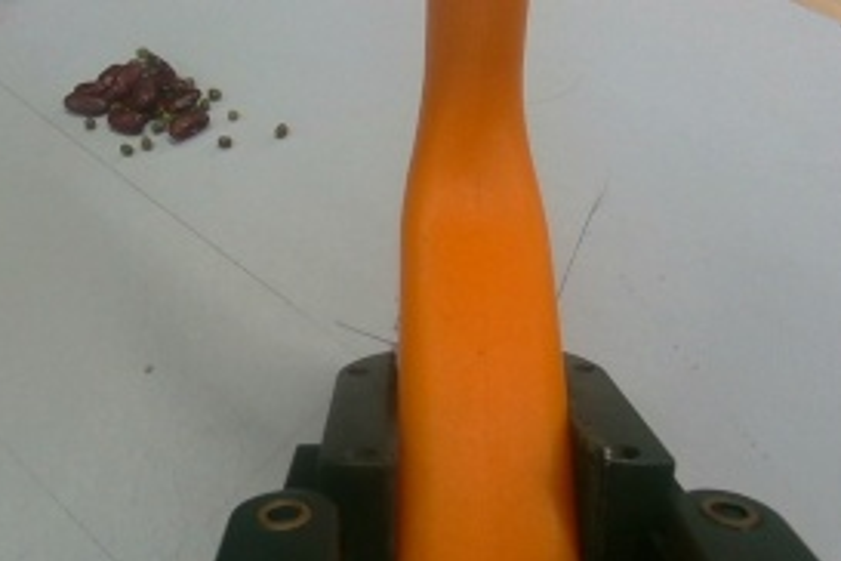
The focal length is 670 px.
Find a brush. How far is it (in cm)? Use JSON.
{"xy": [479, 309], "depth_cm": 9.5}
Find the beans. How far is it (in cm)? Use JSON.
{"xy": [140, 100], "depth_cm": 26.3}
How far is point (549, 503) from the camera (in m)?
0.082
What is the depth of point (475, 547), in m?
0.079
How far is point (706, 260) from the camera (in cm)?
24.6
